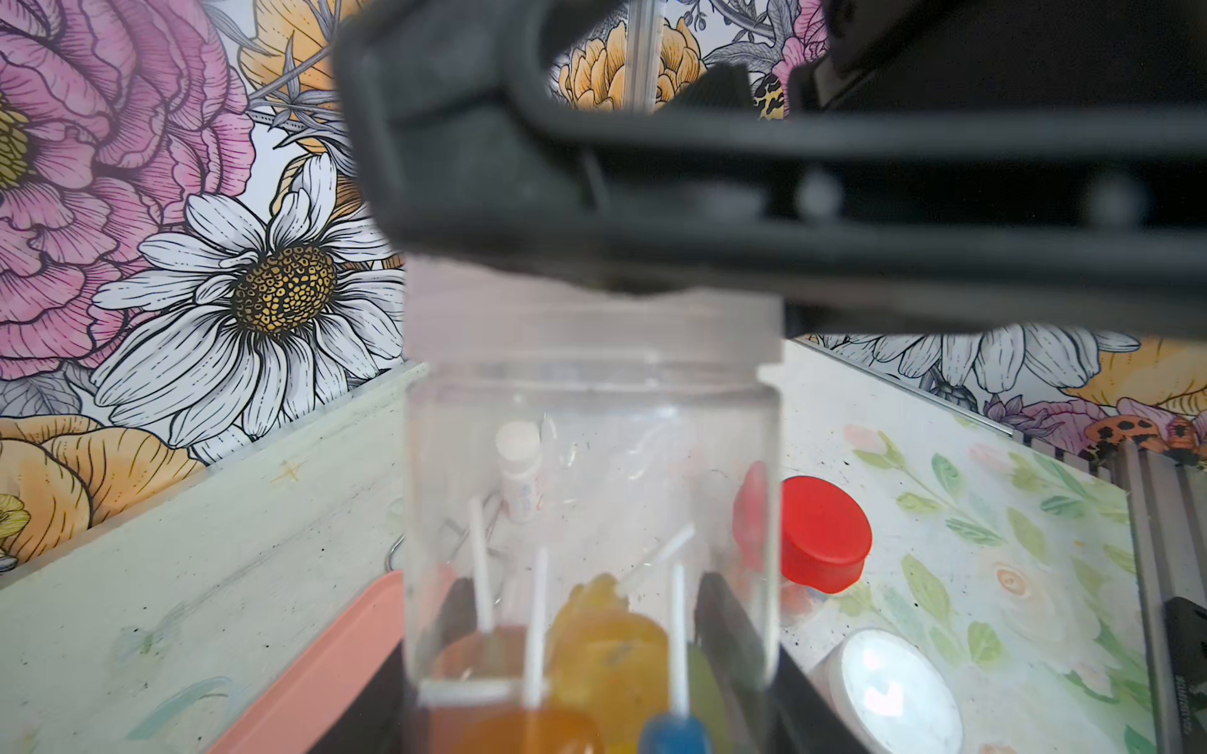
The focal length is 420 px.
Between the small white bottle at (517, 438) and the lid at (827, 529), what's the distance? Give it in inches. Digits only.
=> 12.0
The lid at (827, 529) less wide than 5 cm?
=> No
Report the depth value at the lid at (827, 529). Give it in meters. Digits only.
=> 0.290
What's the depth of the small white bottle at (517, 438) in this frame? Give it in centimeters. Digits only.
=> 5.7
